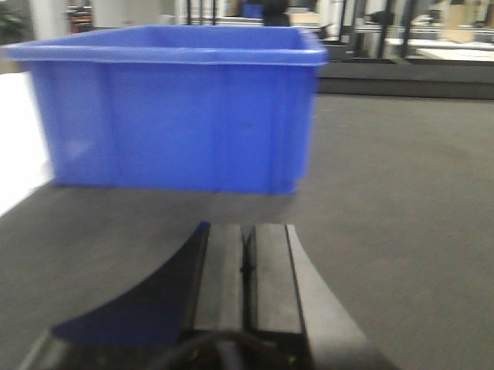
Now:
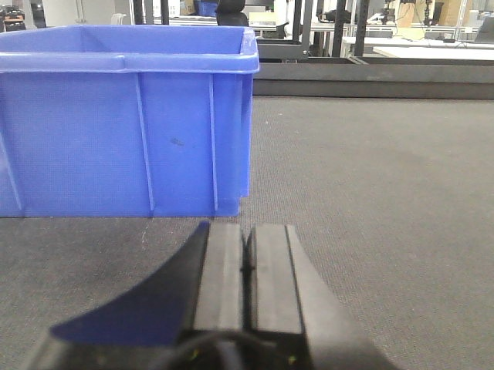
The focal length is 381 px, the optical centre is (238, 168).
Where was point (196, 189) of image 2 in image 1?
[259, 168]
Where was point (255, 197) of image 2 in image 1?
[308, 180]
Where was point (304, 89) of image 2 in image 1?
[350, 87]
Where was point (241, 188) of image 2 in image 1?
[297, 170]
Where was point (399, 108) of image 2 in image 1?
[445, 107]
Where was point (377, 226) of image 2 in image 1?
[422, 208]
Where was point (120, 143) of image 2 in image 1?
[198, 125]
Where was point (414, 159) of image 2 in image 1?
[459, 153]
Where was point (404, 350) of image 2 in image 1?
[446, 302]
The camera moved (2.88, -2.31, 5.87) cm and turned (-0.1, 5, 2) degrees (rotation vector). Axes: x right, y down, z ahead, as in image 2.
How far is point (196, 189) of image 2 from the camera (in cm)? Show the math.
In image 1: (259, 168)
Lens distortion: small
With the camera's turn undone = (259, 168) rotated by (0.1, -5, -2) degrees = (226, 167)
Disparity in x = 226 − 196 = 30 px
Pixels from centre = 226 − 238 = -12 px
Depth = (focal length × move right − pixels from centre × move ahead) ÷ disparity = (381 × 2.88 − (-12) × 5.87) ÷ 30 = (1097.28 − (-70.44)) ÷ 30 = 1167.72 ÷ 30 = 38.9 cm
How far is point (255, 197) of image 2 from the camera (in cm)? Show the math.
In image 1: (308, 180)
Lens distortion: small
With the camera's turn undone = (308, 180) rotated by (0.1, -5, -2) degrees = (274, 177)
Disparity in y = 177 − 197 = -20 px
Pixels from centre = 177 − 168 = 9 px
Depth = (focal length × move down − pixels from centre × move ahead) ÷ disparity = (381 × (-2.31) − 9 × 5.87) ÷ (-20) = (-880.11 − 52.83) ÷ (-20) = -932.94 ÷ (-20) = 46.6 cm
